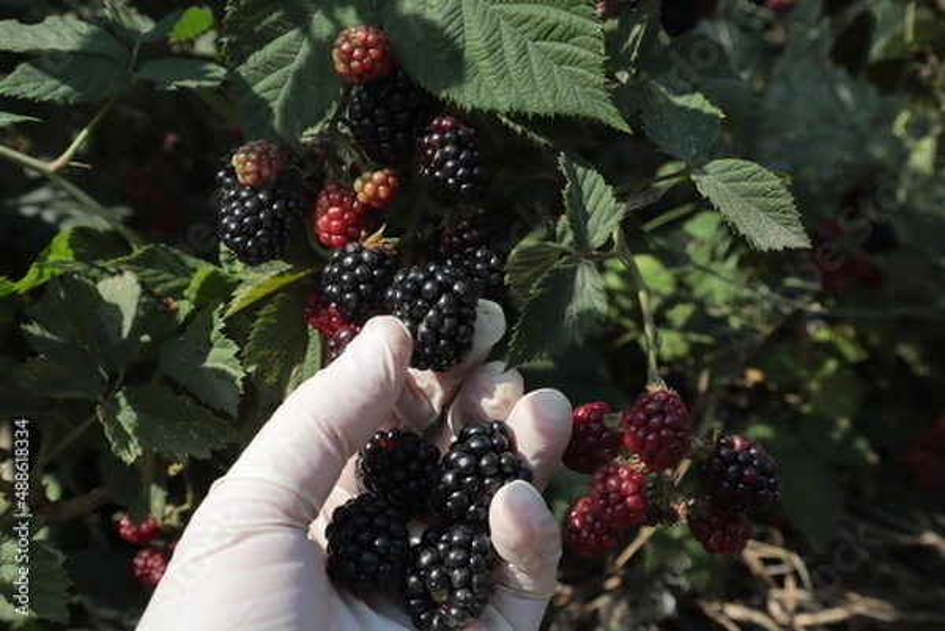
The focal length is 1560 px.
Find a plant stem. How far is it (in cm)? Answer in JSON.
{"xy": [643, 310], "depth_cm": 43.7}
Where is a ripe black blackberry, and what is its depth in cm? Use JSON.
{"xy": [435, 312], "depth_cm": 41.8}
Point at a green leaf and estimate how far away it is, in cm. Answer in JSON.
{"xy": [161, 425], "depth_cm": 46.3}
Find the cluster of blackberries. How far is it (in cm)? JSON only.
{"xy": [649, 476], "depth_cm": 42.2}
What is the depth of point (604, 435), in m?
0.434
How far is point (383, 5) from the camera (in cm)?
44.9
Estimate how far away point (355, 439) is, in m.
0.434
